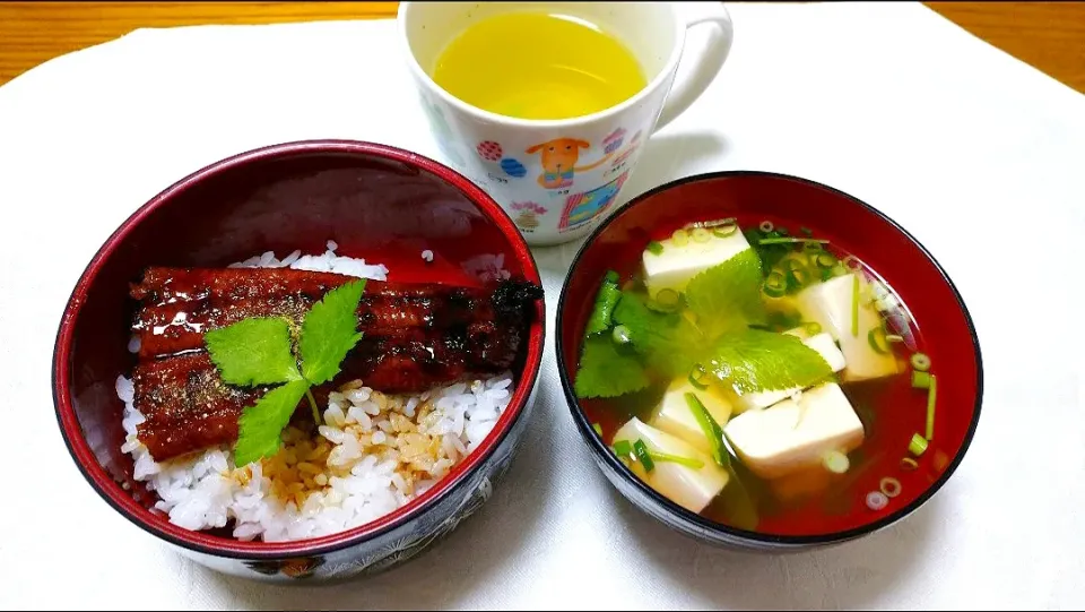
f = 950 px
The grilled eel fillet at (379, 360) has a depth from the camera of 26.0 centimetres.
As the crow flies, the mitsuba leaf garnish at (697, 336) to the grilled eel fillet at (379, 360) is 9.3 centimetres.
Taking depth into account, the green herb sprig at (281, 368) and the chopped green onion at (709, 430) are 11.6 centimetres apart.
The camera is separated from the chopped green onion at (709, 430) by 25.9 centimetres.
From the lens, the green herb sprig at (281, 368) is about 25.0 centimetres away.
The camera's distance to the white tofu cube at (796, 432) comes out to 25.6 centimetres.
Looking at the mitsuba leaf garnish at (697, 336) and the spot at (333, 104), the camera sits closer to the mitsuba leaf garnish at (697, 336).
